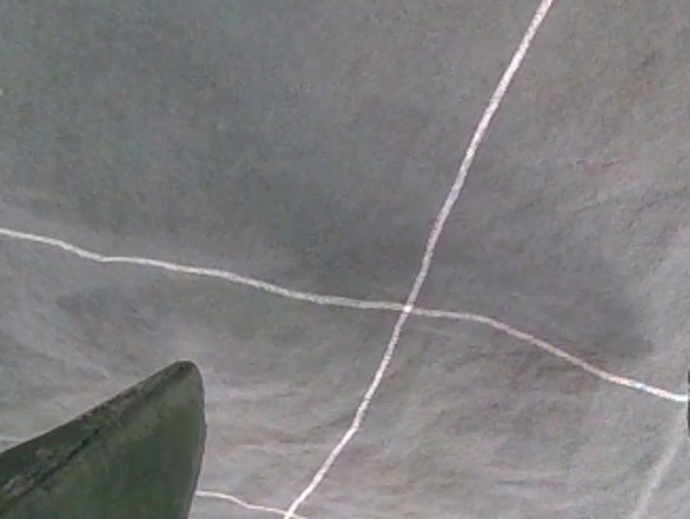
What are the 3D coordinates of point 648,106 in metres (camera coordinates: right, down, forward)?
(0.049, -0.025, 0.127)

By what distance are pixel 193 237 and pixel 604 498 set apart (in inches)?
4.78

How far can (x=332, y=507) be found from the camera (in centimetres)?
21.1

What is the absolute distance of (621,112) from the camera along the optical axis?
12.8 centimetres

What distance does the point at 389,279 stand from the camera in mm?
155

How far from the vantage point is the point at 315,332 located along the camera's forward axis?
6.55 inches

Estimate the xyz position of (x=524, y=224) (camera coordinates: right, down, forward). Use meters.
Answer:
(0.032, -0.006, 0.145)

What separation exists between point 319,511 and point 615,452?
77mm

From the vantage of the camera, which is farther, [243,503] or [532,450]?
[243,503]

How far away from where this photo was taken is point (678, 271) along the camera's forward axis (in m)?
0.150

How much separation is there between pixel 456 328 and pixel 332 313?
0.025 metres

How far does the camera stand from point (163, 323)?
0.167 m

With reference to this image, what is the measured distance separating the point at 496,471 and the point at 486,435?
1.4 cm

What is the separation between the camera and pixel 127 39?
126 mm

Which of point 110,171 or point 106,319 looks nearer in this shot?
point 110,171

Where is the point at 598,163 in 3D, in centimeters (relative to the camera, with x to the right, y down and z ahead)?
(4.3, -1.6, 13.5)

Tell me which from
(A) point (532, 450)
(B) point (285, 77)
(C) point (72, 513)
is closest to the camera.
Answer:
(C) point (72, 513)

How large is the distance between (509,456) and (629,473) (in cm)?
3.1

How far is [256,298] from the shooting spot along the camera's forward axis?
16.1 centimetres

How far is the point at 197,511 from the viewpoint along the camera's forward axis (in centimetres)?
21.5

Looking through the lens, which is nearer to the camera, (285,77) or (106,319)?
(285,77)

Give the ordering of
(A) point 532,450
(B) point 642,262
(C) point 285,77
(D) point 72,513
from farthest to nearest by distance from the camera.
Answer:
1. (A) point 532,450
2. (B) point 642,262
3. (C) point 285,77
4. (D) point 72,513

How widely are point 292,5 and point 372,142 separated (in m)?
0.026
